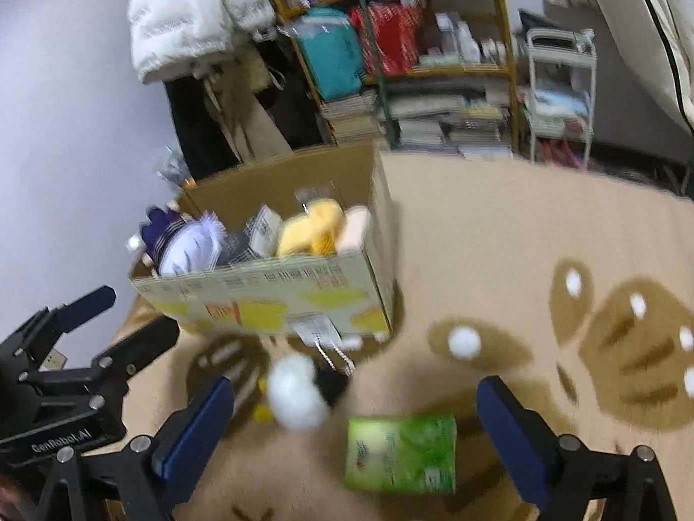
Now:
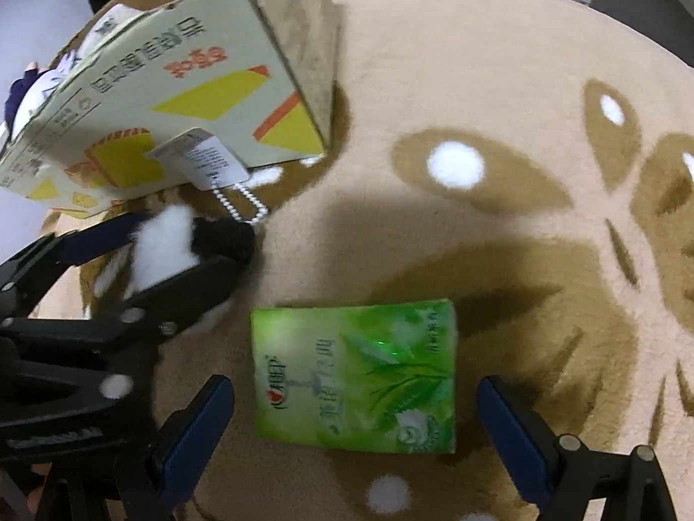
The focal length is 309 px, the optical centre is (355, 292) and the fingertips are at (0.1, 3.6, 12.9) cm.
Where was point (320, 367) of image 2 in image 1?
[387, 448]
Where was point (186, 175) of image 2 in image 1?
[298, 333]
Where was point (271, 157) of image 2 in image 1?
[357, 332]
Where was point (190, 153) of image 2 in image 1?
[307, 322]
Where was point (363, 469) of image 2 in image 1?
[401, 517]
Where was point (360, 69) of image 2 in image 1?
[410, 269]
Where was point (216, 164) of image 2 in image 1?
[321, 330]
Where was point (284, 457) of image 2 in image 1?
[355, 504]
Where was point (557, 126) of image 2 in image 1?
[530, 308]
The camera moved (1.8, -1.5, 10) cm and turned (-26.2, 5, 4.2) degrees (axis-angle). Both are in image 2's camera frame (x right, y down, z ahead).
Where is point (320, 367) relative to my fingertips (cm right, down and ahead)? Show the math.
In image 1: (387, 448)
Lens distortion: too large to triangulate
Estimated depth ≈ 10.3 cm
Right of the camera = (x - centre x) · depth / focal length = (320 - 355) · 10.3 / 309 = -1.2 cm
Down from the camera = (y - centre y) · depth / focal length = (367 - 292) · 10.3 / 309 = 2.5 cm
From the fingertips = (right, down, depth) - fingertips = (-1.2, 2.5, 10.3) - (0.1, 3.6, 12.9) = (-1.3, -1.1, -2.6) cm
Between the fingers? maybe
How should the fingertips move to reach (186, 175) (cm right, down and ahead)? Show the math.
In image 1: (298, 333)
Lens distortion: too large to triangulate
Estimated depth ≈ 13.0 cm
Right of the camera ≈ -8.5 cm
Down from the camera ≈ -5.9 cm
From the fingertips = (right, down, depth) - fingertips = (-8.5, -5.9, 13.0) - (0.1, 3.6, 12.9) = (-8.6, -9.5, 0.1) cm
Between the fingers? no
